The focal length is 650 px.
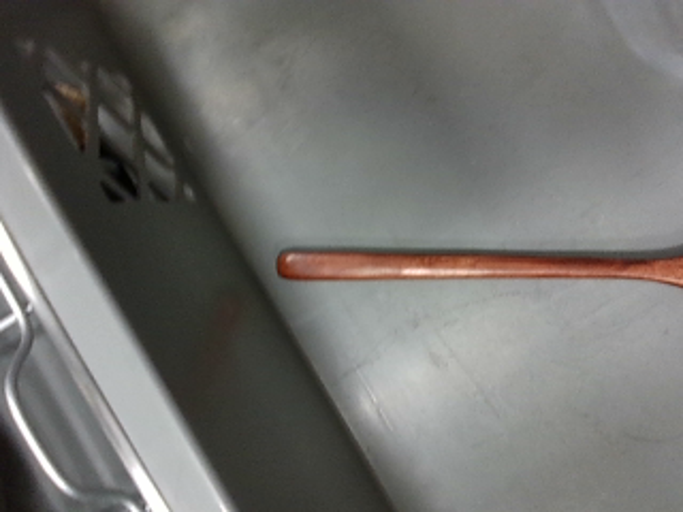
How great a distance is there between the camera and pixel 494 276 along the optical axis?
0.276 metres

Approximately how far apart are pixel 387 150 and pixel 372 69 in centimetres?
3.5

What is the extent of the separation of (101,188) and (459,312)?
15.4 cm

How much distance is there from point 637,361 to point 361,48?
17.6 centimetres

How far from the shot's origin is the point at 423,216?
0.281 meters

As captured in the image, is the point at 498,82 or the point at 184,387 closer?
the point at 184,387

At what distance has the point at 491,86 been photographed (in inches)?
10.81

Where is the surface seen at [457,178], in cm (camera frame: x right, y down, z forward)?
(4.5, -3.3, 27.9)

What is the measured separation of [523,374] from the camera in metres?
0.281

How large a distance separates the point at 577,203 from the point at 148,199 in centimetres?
17.2

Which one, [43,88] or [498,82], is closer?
[43,88]

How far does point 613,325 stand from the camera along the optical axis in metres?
0.276

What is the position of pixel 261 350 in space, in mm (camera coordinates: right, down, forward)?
(-35, 37, 253)

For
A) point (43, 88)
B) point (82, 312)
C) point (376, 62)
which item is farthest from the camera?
point (376, 62)

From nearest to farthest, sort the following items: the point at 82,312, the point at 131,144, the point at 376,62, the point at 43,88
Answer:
the point at 82,312 → the point at 43,88 → the point at 131,144 → the point at 376,62

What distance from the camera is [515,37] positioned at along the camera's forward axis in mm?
272

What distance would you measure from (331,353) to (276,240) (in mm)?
56

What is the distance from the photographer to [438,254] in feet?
0.909

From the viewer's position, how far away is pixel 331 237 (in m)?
0.285

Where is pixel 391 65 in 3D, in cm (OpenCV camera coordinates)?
(1.7, -8.1, 27.8)

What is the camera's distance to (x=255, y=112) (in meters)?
0.285

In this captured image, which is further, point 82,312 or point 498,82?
point 498,82

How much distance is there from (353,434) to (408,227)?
0.095 metres
